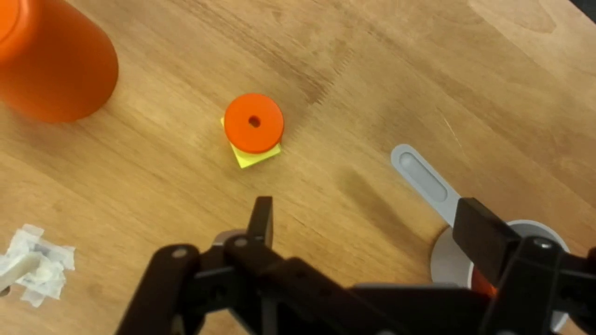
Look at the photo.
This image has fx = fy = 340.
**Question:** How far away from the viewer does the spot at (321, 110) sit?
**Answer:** approximately 26.8 cm

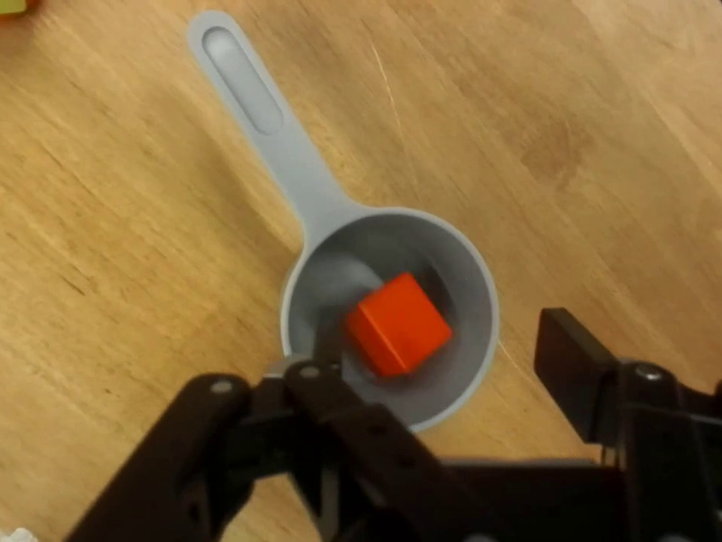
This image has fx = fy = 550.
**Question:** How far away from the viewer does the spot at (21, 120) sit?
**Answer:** approximately 22.2 cm

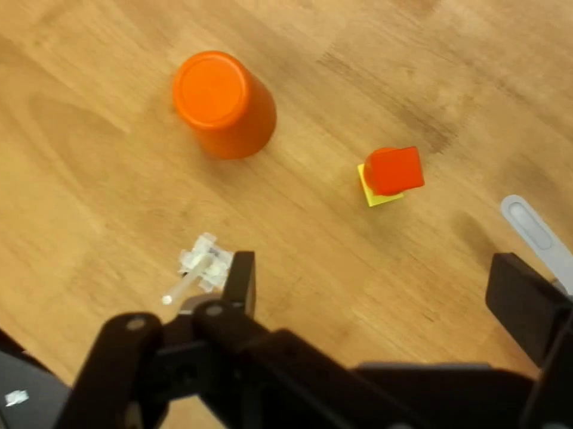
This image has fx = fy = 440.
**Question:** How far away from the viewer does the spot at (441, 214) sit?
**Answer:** approximately 37.8 cm

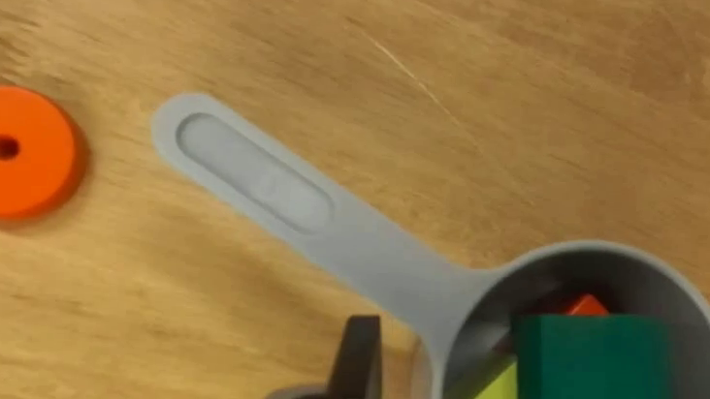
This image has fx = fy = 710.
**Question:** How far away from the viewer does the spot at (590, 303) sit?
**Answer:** approximately 20.8 cm

